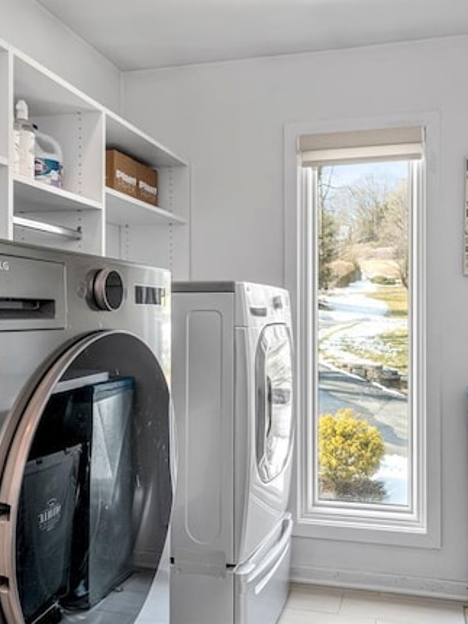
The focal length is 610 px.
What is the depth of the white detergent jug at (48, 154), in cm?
199.9
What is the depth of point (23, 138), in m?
1.83
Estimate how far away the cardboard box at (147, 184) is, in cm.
271.1
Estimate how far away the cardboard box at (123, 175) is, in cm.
245.5
